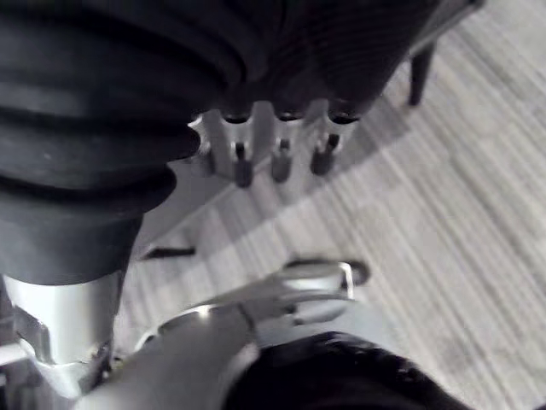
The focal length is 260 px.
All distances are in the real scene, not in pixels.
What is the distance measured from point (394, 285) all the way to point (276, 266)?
0.27m

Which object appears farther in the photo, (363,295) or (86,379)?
(363,295)

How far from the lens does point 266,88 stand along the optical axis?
0.07m

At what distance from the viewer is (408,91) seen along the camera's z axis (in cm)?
56.5

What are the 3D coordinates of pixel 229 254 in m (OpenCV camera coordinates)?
(-0.103, 0.112, 0.736)

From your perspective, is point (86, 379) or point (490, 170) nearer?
point (86, 379)

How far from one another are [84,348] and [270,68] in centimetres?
10.7

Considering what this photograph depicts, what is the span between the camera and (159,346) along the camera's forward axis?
0.10m

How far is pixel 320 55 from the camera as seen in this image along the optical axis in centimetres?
7.0

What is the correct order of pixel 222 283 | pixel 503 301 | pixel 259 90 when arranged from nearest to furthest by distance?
pixel 259 90, pixel 503 301, pixel 222 283

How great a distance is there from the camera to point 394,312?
0.54 m

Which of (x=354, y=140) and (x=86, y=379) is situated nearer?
(x=86, y=379)

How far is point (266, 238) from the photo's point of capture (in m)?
0.69

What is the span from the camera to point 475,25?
0.52 metres

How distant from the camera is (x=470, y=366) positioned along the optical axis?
19.30 inches

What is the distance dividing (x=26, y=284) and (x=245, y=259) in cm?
65.5

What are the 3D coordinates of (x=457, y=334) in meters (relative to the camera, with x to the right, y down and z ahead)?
(0.374, 0.234, 0.502)

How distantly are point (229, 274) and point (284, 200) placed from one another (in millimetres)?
264

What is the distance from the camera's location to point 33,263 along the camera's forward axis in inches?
2.41

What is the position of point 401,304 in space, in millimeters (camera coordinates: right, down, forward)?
(283, 188, 541)

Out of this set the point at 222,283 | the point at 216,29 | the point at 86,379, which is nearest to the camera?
the point at 216,29

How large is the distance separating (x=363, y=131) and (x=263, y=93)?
592 mm
